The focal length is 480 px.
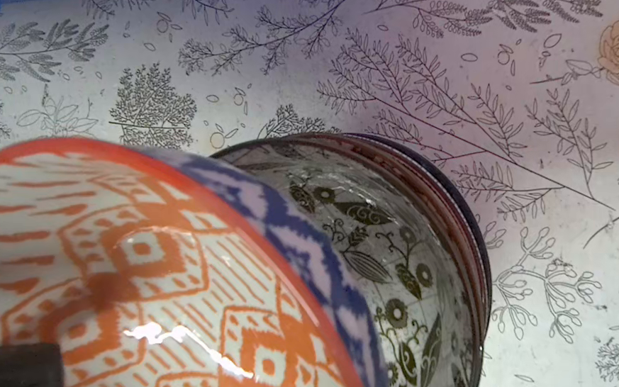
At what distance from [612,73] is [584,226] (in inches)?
2.71

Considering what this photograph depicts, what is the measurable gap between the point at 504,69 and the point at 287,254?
0.18 meters

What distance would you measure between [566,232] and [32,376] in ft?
0.69

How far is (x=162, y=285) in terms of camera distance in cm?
15.3

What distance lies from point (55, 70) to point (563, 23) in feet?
0.99

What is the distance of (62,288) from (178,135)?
6.43 inches

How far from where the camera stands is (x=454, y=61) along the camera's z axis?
0.754 ft

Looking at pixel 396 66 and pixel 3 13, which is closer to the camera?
pixel 396 66

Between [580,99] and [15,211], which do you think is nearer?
[15,211]

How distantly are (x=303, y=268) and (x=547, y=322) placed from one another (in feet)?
0.63

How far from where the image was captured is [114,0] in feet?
1.00

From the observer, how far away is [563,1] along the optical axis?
207 millimetres

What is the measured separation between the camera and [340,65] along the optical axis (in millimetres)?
254

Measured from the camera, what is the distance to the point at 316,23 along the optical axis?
25.7 cm

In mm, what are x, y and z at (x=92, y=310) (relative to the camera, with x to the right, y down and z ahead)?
(-61, 31, 151)

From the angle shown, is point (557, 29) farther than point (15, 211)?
Yes

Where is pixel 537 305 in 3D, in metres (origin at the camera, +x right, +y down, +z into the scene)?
(0.113, 0.052, 0.224)

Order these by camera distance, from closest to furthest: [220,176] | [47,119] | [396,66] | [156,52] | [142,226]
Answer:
[220,176] → [142,226] → [396,66] → [156,52] → [47,119]

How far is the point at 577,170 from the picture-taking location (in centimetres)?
21.2

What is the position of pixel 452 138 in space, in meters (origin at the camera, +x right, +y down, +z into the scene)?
(0.073, -0.027, 0.234)

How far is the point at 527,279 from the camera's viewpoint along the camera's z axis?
0.23m

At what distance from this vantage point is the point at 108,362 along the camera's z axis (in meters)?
0.16

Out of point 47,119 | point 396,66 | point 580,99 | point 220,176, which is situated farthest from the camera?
point 47,119
